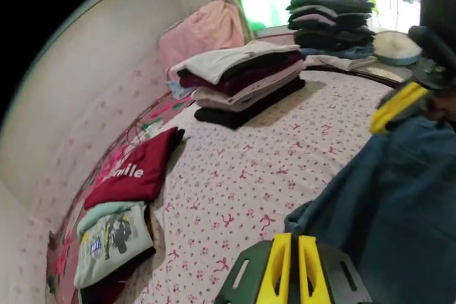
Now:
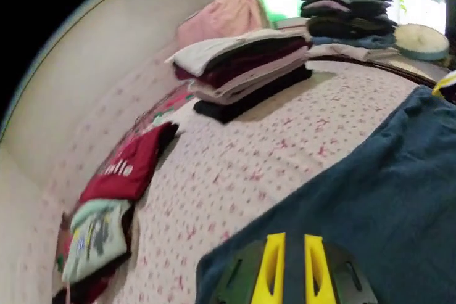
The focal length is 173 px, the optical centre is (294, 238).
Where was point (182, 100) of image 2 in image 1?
[169, 110]
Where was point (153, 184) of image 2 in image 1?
[168, 185]
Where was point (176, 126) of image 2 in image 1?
[182, 131]
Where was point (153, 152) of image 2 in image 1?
[164, 155]
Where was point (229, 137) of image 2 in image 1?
[243, 140]
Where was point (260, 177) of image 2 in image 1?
[286, 171]
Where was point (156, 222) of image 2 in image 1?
[182, 217]
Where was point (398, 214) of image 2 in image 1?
[398, 189]
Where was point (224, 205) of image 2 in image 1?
[258, 195]
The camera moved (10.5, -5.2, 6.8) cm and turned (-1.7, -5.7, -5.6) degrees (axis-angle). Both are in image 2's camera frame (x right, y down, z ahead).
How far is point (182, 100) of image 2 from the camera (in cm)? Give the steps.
Same point in image 1: (169, 110)
Lens distortion: too large to triangulate
Depth by eye ≈ 113.7 cm
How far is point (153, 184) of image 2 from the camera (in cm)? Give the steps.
Same point in image 1: (168, 185)
Lens distortion: too large to triangulate
Depth by eye ≈ 43.3 cm
